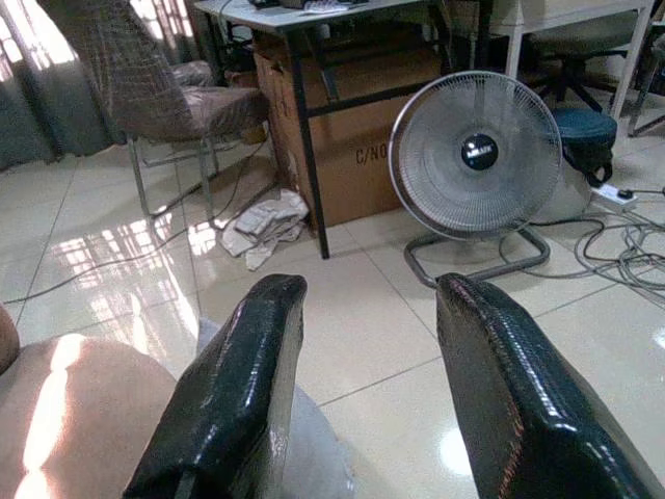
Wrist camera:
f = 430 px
From the camera, how far is the grey pillow at (312, 457)? Use cm. Reply in plain English.
Depth: 62.5 centimeters.
what is distance of the spot at (67, 421) to the camera
Use cm. Reply in plain English.
The spot at (67, 421) sits about 51.4 centimeters away.
Checking: how far is the grey pillow at (312, 457) from the spot at (302, 298)? Use cm. Reply in plain English.
About 60.2 centimeters.
Determine whether the spot at (137, 306) is located at a distance greater than 300 centimeters from the camera. Answer yes or no.
no
